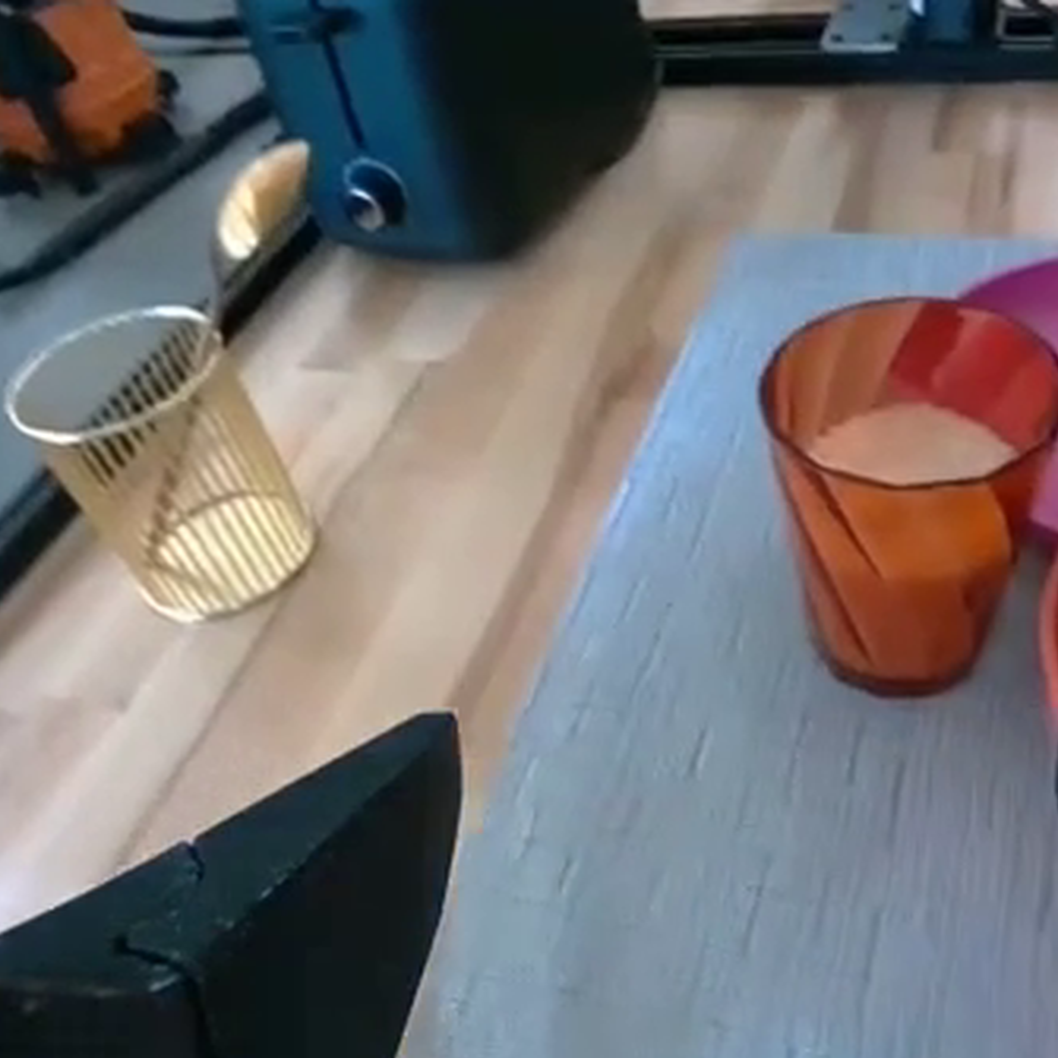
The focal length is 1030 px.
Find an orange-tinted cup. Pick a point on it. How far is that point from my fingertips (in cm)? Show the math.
Where the fingertips would meet: at (764, 757), depth ≈ 11.0 cm
Orange-tinted cup: at (901, 547), depth ≈ 29.1 cm
Ahead = object depth − fingertip depth = 29.1 − 11.0 = 18.1 cm
Right of the fingertips ≈ 5.6 cm
Down from the fingertips ≈ -2.8 cm
Total distance = √(ahead² + right² + down²) = √(18.1² + 5.6² + (-2.8)²) = 19.2 cm
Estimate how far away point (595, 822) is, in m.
0.34
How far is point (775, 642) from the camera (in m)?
0.38
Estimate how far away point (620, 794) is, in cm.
34.7
